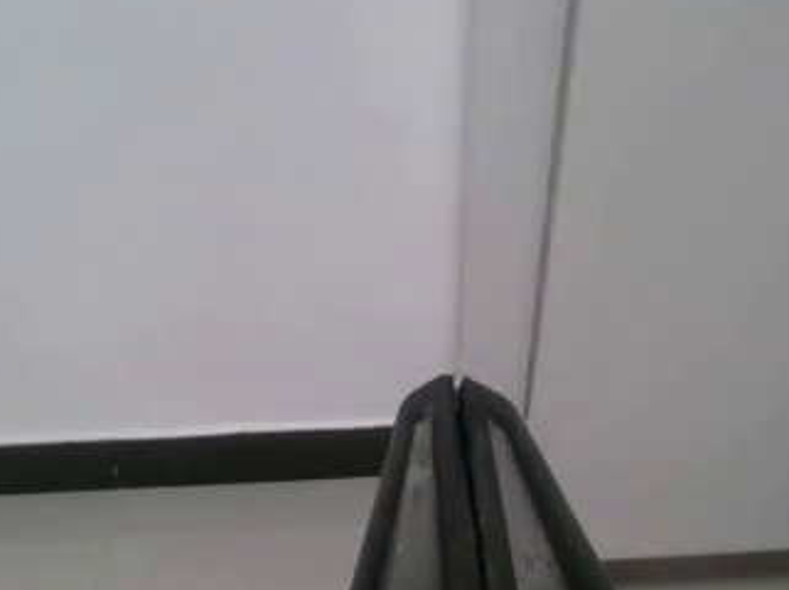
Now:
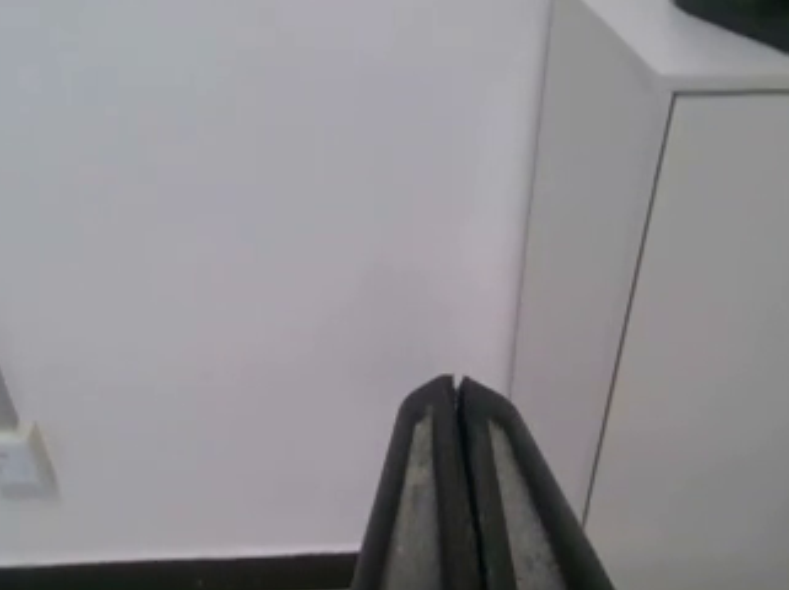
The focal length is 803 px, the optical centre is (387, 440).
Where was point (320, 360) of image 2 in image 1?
[231, 163]
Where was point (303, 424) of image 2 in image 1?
[218, 253]
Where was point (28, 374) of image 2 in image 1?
out of view
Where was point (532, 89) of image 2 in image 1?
out of view
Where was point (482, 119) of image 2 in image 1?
out of view
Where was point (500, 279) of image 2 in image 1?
[440, 45]
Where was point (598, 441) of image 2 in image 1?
[551, 136]
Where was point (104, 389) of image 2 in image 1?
out of view
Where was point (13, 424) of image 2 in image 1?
out of view
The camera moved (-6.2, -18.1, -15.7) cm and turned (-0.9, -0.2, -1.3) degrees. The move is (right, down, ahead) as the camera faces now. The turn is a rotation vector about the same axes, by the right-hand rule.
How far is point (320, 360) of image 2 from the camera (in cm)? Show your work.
Match in image 1: (231, 163)
Lens distortion: small
Without the rotation = (231, 163) rotated by (0.9, 0.2, 1.3) degrees = (240, 146)
Disparity in y = 146 − 360 = -214 px
Pixels from centre = 146 − 440 = -294 px
Depth = (focal length × move down − pixels from centre × move ahead) ÷ disparity = (803 × (-18.1) − (-294) × (-15.7)) ÷ (-214) = (-14534.3 − 4615.8) ÷ (-214) = -19150.1 ÷ (-214) = 89.5 cm
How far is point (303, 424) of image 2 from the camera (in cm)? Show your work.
Match in image 1: (218, 253)
Lens distortion: small
Without the rotation = (218, 253) rotated by (0.9, 0.2, 1.3) degrees = (225, 236)
Disparity in y = 236 − 424 = -188 px
Pixels from centre = 236 − 440 = -204 px
Depth = (focal length × move down − pixels from centre × move ahead) ÷ disparity = (803 × (-18.1) − (-204) × (-15.7)) ÷ (-188) = (-14534.3 − 3202.8) ÷ (-188) = -17737.1 ÷ (-188) = 94.3 cm
